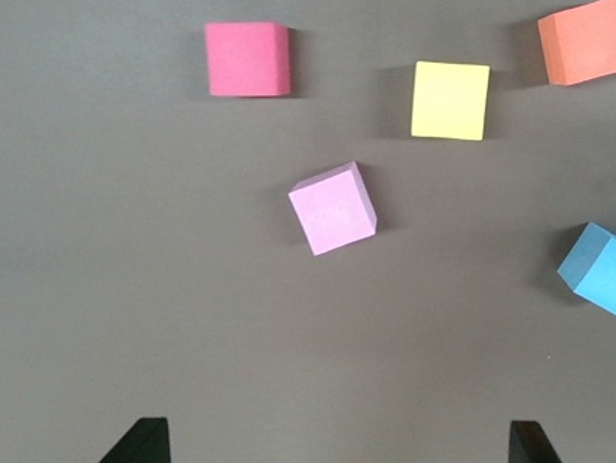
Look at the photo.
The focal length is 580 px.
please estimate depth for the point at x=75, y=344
66.4 cm
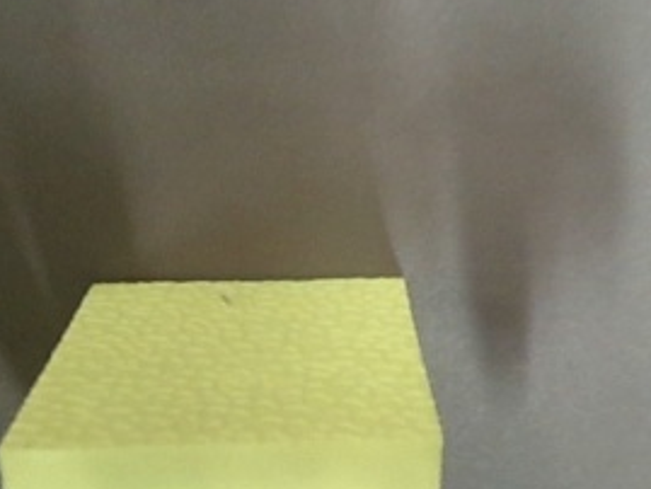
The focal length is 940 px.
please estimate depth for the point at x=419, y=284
18.3 cm
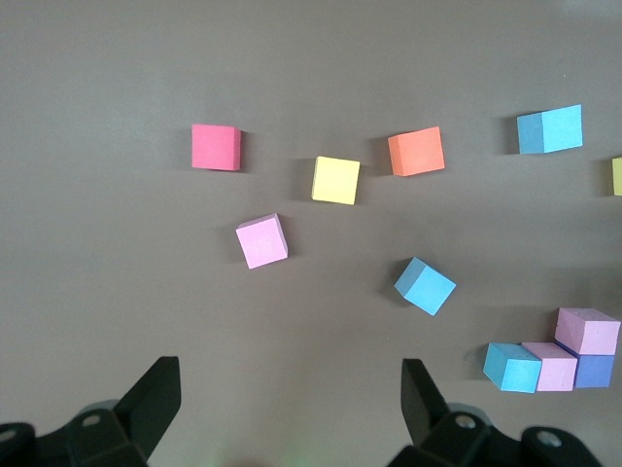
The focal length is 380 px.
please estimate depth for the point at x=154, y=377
13.1 cm
